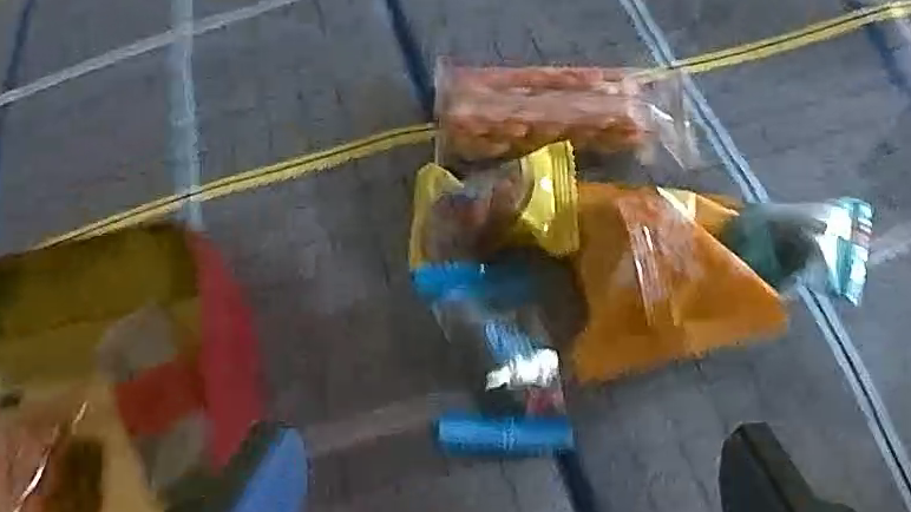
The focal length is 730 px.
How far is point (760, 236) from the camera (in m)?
0.231
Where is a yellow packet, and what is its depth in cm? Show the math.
Location: (663, 290)
Edge pixels: (579, 281), (772, 289)
Span in the image = sqrt((772 - 579)^2 + (289 - 281)^2) = 193 px
Real span: about 6.1 cm
Depth = focal length * real span / span in the image = 730 * 6.1 / 193 = 23.1 cm
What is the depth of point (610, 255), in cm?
22.1
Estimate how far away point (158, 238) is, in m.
0.202
